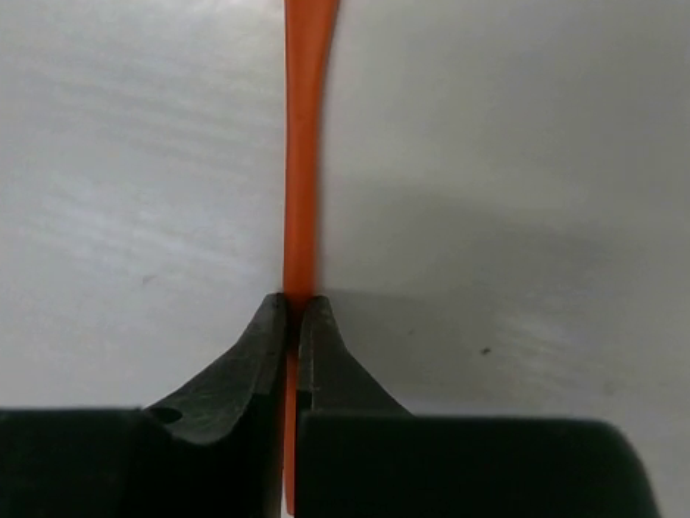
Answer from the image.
1. Which has the larger distance to the camera, pixel (171, 278) or pixel (471, 462)?
Pixel (171, 278)
2. What's the distance from my viewpoint to pixel (146, 359)?
0.160 m
3. Which sits closer to the camera, pixel (583, 19) or pixel (677, 512), in this frame?
Pixel (583, 19)
4. Which is further into the scene, pixel (493, 46) or pixel (540, 389)?
Pixel (540, 389)
